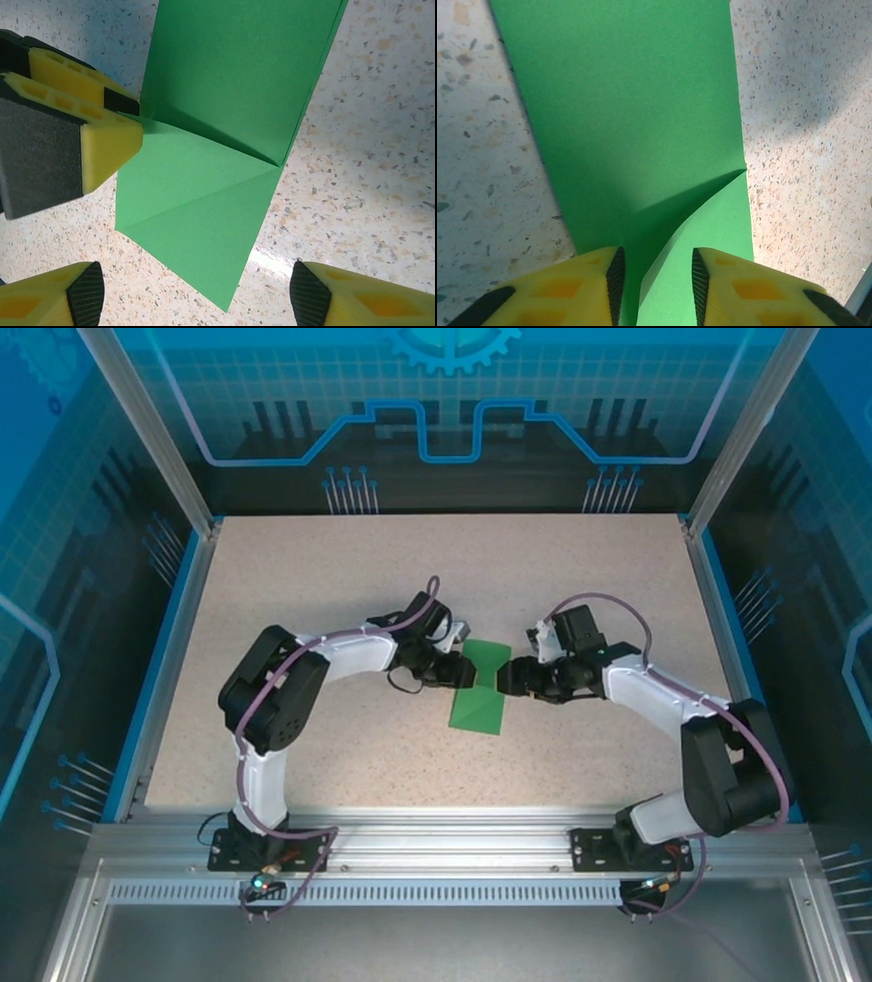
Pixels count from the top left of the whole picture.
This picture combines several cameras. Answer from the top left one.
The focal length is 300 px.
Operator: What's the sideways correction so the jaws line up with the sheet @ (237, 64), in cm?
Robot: Right: 2.0 centimeters.
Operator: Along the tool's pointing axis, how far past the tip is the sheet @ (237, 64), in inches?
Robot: About 3.4 inches.
